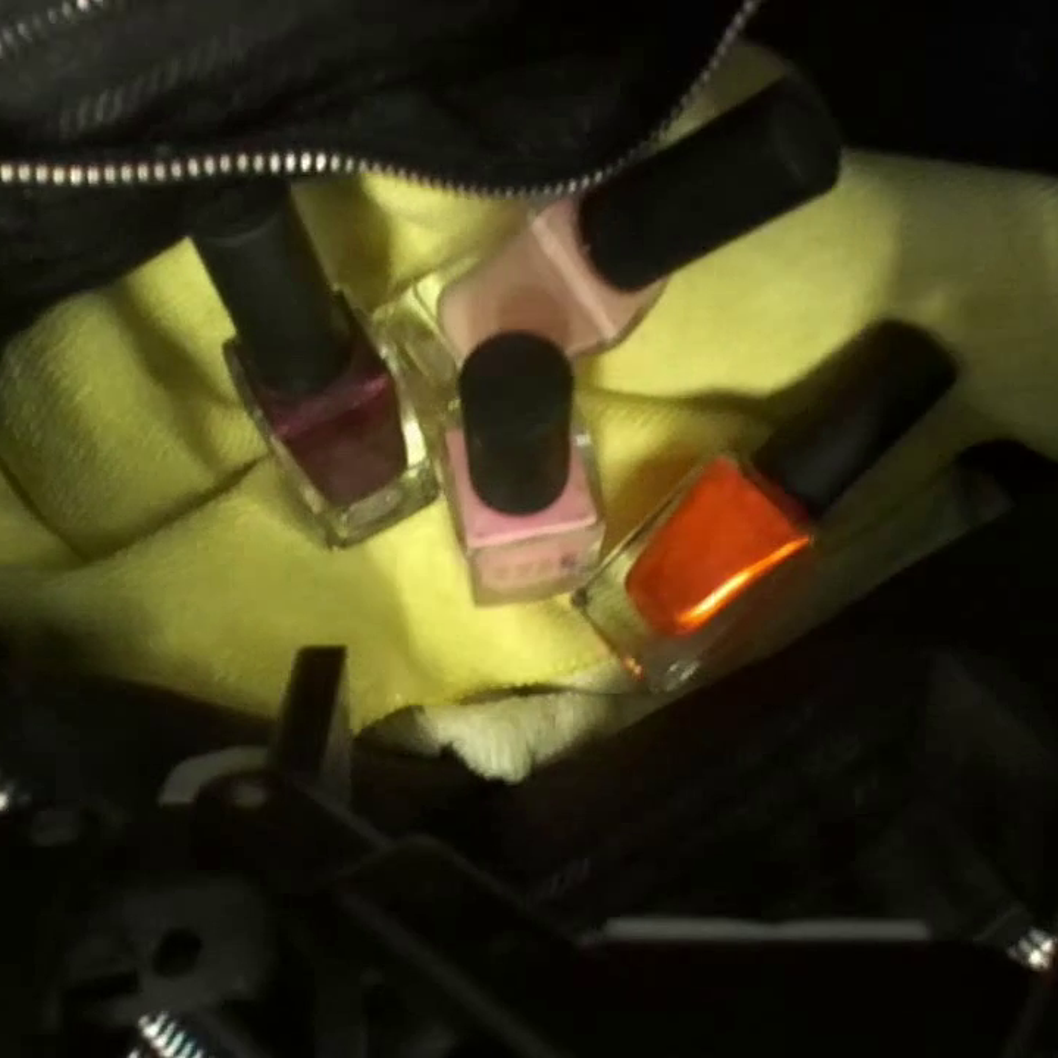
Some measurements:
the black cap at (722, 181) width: 17 millimetres
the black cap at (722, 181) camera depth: 163 millimetres
